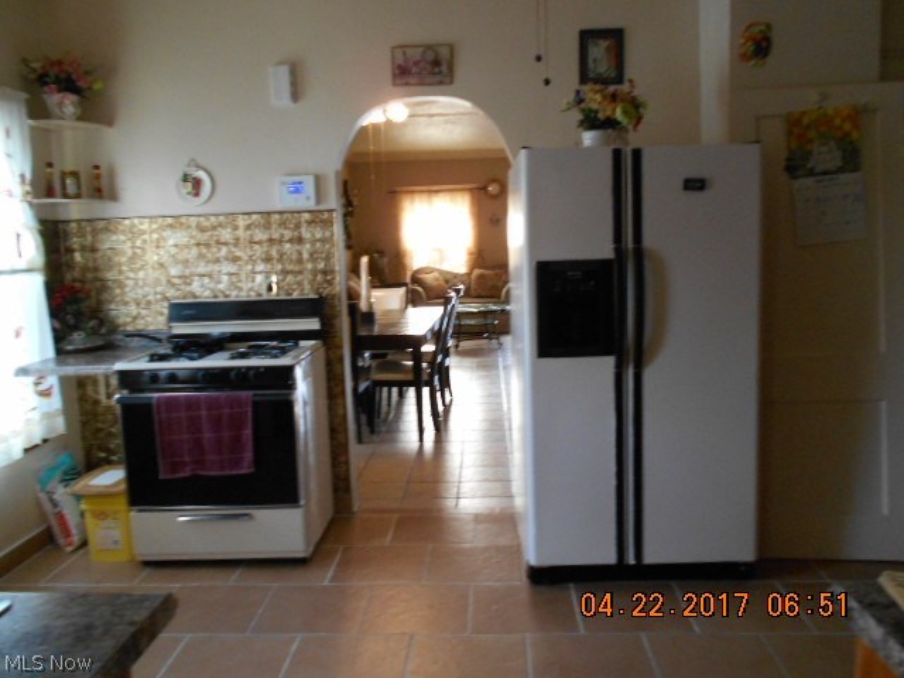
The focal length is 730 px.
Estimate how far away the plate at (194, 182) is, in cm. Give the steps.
Endpoints: (196, 160), (196, 204)
Physical span ≈ 22.6 cm
Span in pixels = 204 − 160 = 44 px
Depth = focal length × physical span ÷ span in pixels = 730 × 22.6 ÷ 44 = 375.0 cm
